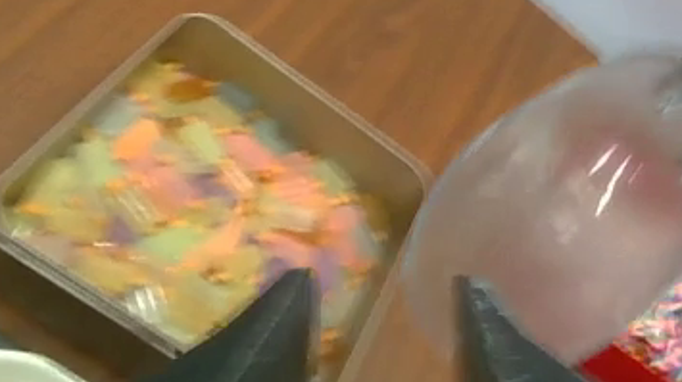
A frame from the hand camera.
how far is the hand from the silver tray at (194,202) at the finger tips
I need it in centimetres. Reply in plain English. Right now, the silver tray is 30.4cm from the gripper tips.
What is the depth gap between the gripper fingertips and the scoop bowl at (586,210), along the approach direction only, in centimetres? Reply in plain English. For the fingertips to be even with the scoop bowl, the arm must advance 3.9cm.
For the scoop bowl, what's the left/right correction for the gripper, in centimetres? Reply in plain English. The left-right offset of the scoop bowl with respect to the end effector is 5.0cm right.
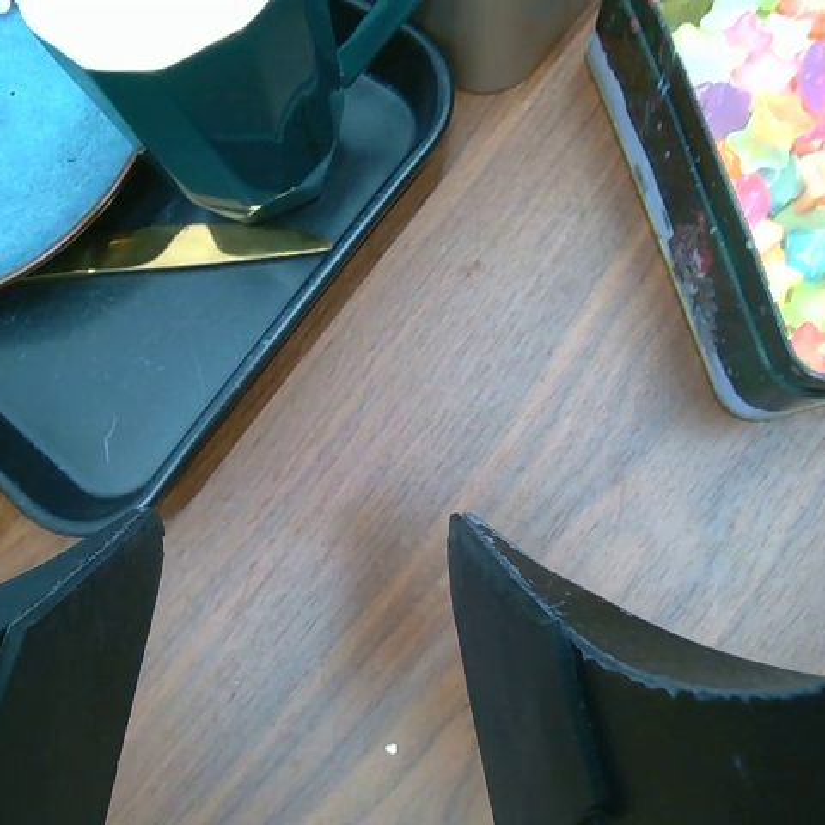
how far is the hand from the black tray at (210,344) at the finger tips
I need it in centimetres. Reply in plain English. Right now, the black tray at (210,344) is 14.6cm from the gripper tips.
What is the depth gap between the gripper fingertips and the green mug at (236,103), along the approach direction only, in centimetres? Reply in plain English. For the fingertips to be even with the green mug at (236,103), the arm must advance 11.6cm.
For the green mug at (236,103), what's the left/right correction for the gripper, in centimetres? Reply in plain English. The left-right offset of the green mug at (236,103) with respect to the end effector is 2.1cm left.
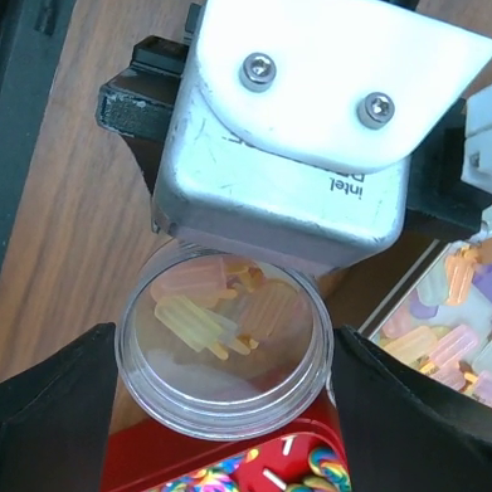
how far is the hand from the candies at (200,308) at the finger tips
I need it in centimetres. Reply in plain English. Right now, the candies at (200,308) are 2.6cm from the gripper tips.
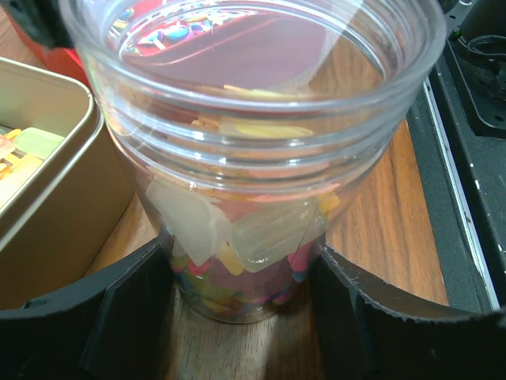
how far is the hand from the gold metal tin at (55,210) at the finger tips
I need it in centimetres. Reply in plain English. Right now, the gold metal tin at (55,210) is 7.7cm from the gripper tips.
